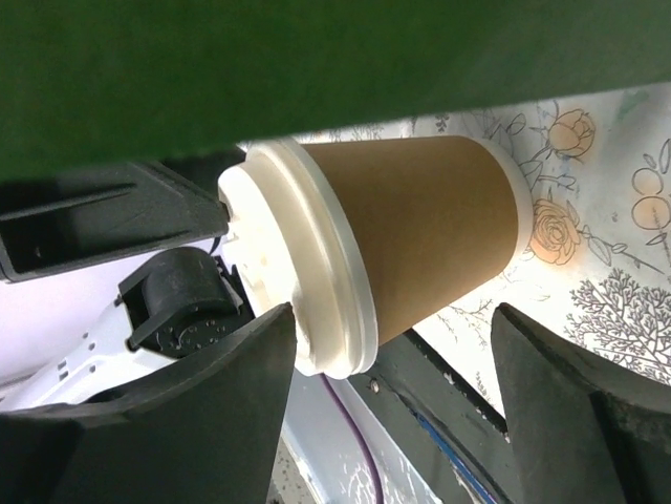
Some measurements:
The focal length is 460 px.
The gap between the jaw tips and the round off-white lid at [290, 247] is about 4.1 centimeters.
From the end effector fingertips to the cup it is 3.0 centimeters.
